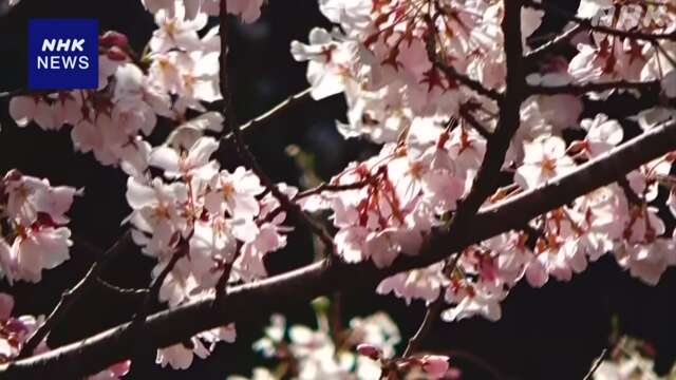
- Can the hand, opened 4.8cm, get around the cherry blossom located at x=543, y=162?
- Yes
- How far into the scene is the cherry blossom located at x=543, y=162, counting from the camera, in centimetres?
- 108.2cm
